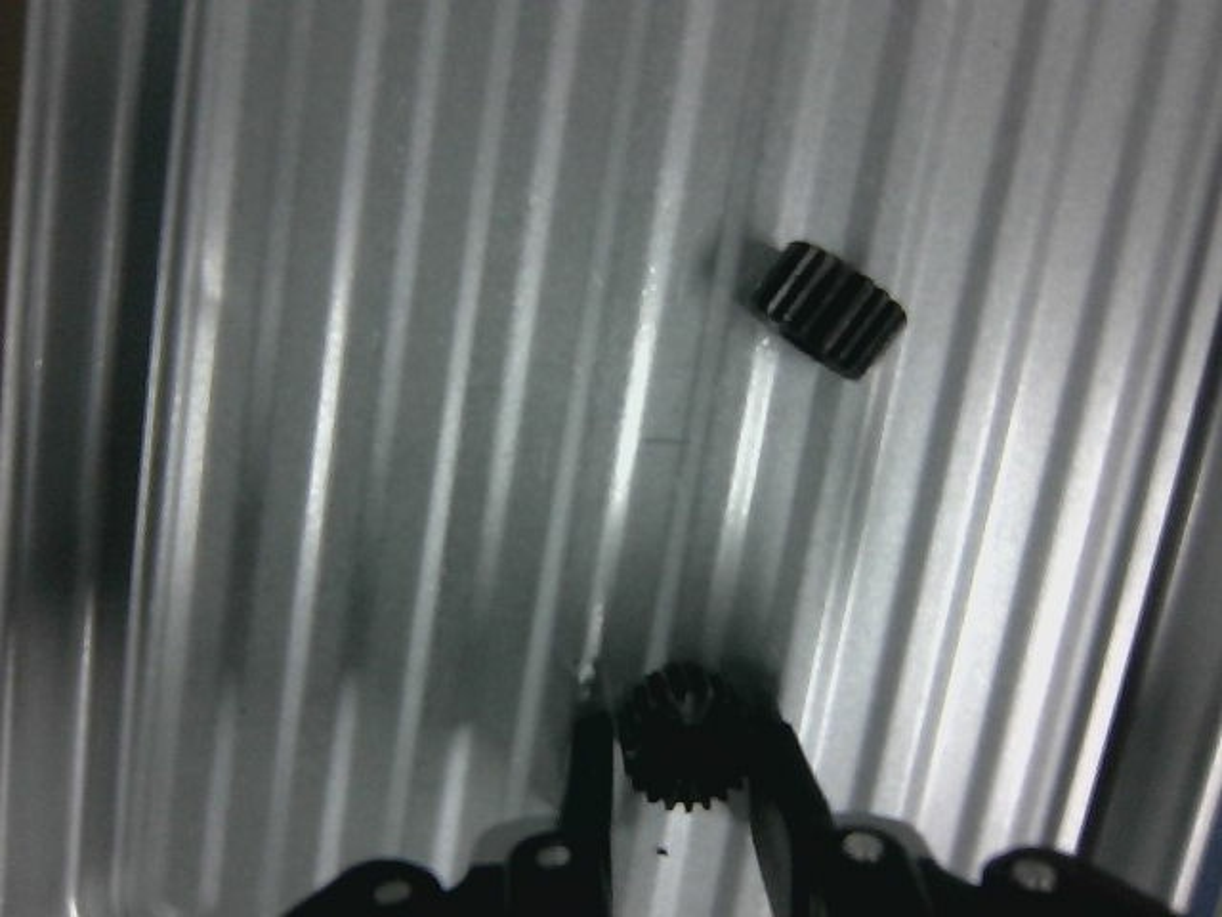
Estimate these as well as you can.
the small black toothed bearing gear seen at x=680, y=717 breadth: 2.1 cm
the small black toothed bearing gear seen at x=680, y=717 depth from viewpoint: 14.6 cm
